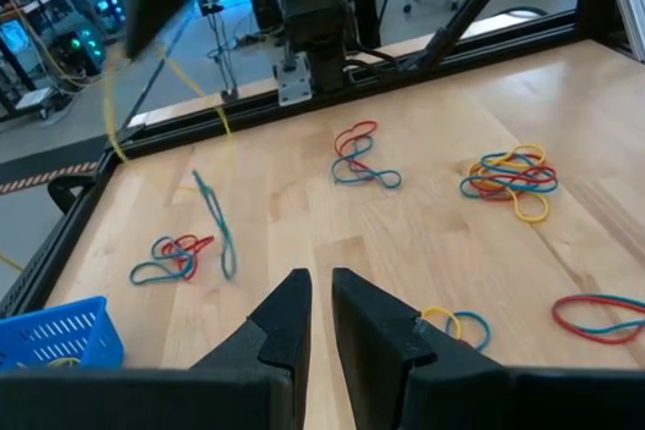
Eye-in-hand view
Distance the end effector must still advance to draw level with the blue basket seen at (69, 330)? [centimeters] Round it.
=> 19cm
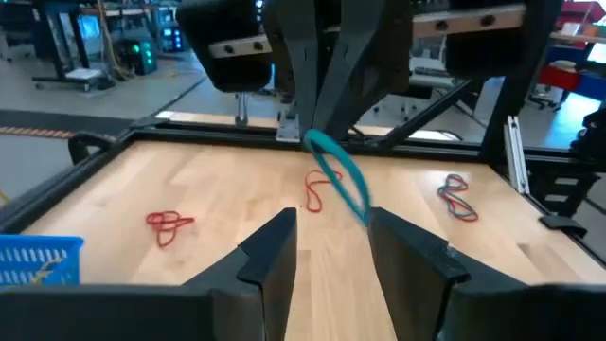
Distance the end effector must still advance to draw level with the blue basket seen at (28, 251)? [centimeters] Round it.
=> 14cm
